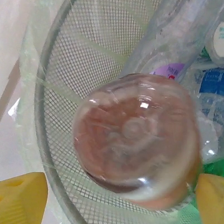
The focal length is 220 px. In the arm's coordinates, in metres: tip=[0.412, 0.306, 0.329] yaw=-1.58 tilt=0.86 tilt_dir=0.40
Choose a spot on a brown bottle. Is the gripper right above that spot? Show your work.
Brown bottle: pixel (137, 139)
Going straight down, the gripper lands at: (122, 183)
Gap right in the picture ≈ 0.007 m
Gap up in the picture ≈ 0.018 m
Picture right, in the arm's axes = (cos(yaw), sin(yaw)) = (cos(-1.58), sin(-1.58)) = (-0.009, -1.000)
Picture up, in the arm's axes = (-sin(yaw), cos(yaw)) = (1.000, -0.009)
Move = gap right × picture right + gap up × picture up = 0.007 × (-0.009, -1.000) + 0.018 × (1.000, -0.009) = (0.018, -0.007) m
Target = tip + move = (0.412, 0.306) + (0.018, -0.007) = (0.430, 0.299) m
Length of the move = √(0.018² + (-0.007)²) = 0.019 m
Lined up (within 0.02 m)? 0.019 < 0.02, so yes
